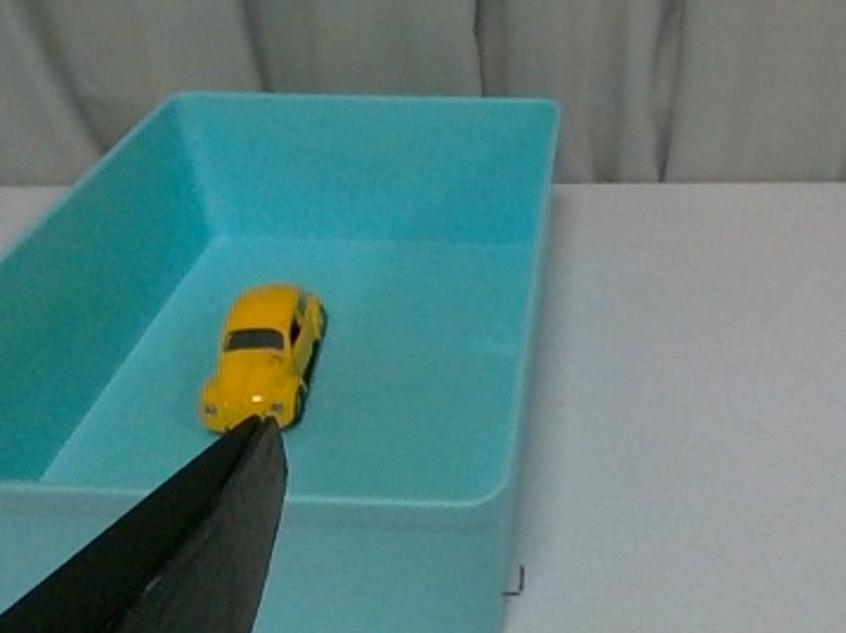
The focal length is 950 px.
Q1. For alignment with the teal bin seen at x=426, y=579, is a left correction of the hand required?
A1. yes

Q2. Compute the distance along the gripper's forward axis from the finger tips to the yellow beetle toy seen at x=265, y=353. Give it in cm.
A2. Still 27.8 cm.

Q3. Is the yellow beetle toy seen at x=265, y=353 positioned to the left or right of the gripper in this frame?
A3. From what I can see, left.

Q4. Operator here: in the gripper camera, should I jog up or down to aim at the teal bin seen at x=426, y=579?
A4. Down from the camera's view.

